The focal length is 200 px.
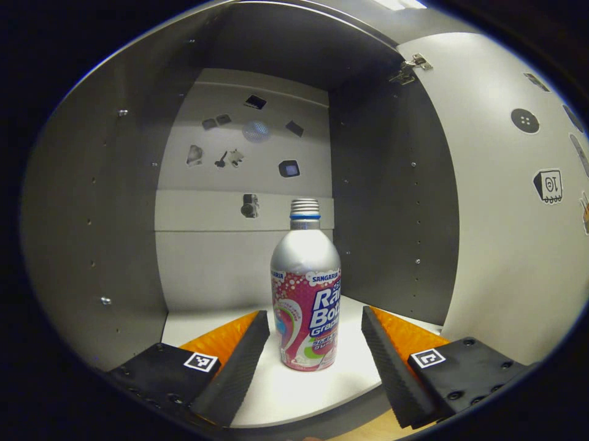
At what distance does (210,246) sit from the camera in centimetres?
30.3

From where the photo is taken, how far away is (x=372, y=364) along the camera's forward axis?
0.471 feet

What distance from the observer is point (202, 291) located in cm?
29.4

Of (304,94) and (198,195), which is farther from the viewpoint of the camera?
(304,94)

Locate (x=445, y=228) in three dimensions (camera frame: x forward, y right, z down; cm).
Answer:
(19.9, 19.5, 1.0)

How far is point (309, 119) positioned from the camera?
0.42 m

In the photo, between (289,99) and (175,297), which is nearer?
(175,297)

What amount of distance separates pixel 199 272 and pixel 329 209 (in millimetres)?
292

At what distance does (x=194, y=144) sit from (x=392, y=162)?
351 millimetres

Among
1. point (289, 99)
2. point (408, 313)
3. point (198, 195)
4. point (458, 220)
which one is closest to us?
point (458, 220)

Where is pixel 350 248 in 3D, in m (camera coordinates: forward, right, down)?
(0.371, 0.109, 0.064)

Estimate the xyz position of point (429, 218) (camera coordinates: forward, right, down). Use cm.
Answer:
(22.4, 18.4, -0.4)

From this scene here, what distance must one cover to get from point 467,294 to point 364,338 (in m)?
0.15

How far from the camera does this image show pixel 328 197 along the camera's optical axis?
42.3 centimetres

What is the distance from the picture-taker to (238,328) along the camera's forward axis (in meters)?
0.11

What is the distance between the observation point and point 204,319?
272 mm

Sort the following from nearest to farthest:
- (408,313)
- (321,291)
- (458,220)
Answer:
(321,291) → (458,220) → (408,313)

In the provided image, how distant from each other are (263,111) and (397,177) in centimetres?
32.0

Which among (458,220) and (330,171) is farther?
(330,171)

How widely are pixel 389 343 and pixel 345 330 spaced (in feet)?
0.61

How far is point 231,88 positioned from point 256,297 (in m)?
0.51

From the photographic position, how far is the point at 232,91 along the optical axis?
33.5 centimetres

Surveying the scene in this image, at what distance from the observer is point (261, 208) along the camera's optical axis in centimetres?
34.8
